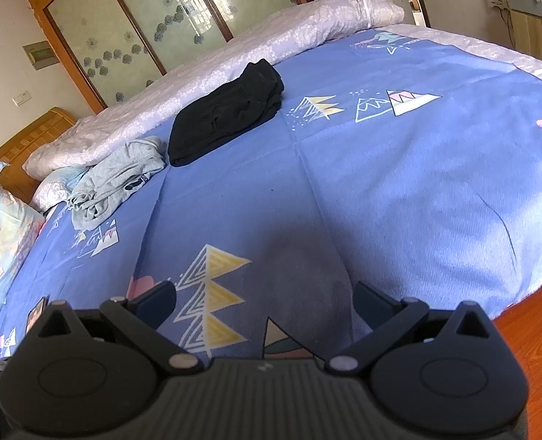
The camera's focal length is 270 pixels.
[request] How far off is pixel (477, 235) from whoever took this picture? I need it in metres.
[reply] 0.168m
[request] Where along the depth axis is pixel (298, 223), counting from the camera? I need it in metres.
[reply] 0.265m
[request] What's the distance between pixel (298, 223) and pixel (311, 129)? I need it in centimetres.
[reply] 20.3cm
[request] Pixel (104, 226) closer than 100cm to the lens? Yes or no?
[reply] Yes
